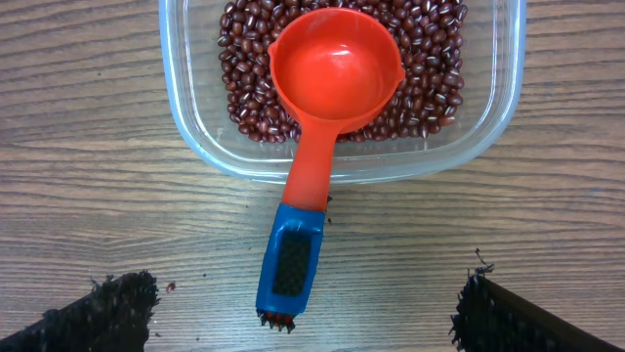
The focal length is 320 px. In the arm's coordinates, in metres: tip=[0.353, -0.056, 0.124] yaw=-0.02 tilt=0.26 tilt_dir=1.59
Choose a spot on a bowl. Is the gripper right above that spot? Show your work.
Bowl: at (369, 161)
Where the gripper would land: (311, 239)
Error right in the picture ~ 0.028 m
Error up in the picture ~ 0.031 m
Picture right, in the arm's axes = (cos(yaw), sin(yaw)) = (cos(-0.02), sin(-0.02)) = (1.000, -0.020)
Picture up, in the arm's axes = (-sin(yaw), cos(yaw)) = (0.020, 1.000)
Move = error right * picture right + error up * picture up = 0.028 * (1.000, -0.020) + 0.031 * (0.020, 1.000) = (0.029, 0.030) m
Goal = tip + move = (0.353, -0.056) + (0.029, 0.030) = (0.382, -0.026) m
Length of the move = sqrt(0.029**2 + 0.030**2) = 0.042 m
Lined up (within 0.02 m)? 0.042 >= 0.02, so no
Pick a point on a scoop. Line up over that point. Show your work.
Scoop: at (337, 71)
Where the gripper would land: (311, 239)
Error right in the picture ~ 0.013 m
Error up in the picture ~ 0.075 m
Picture right, in the arm's axes = (cos(yaw), sin(yaw)) = (cos(-0.02), sin(-0.02)) = (1.000, -0.020)
Picture up, in the arm's axes = (-sin(yaw), cos(yaw)) = (0.020, 1.000)
Move = error right * picture right + error up * picture up = 0.013 * (1.000, -0.020) + 0.075 * (0.020, 1.000) = (0.014, 0.075) m
Goal = tip + move = (0.353, -0.056) + (0.014, 0.075) = (0.367, 0.019) m
Length of the move = sqrt(0.014**2 + 0.075**2) = 0.076 m
Lined up to begin with (within 0.02 m)? 0.076 >= 0.02, so no
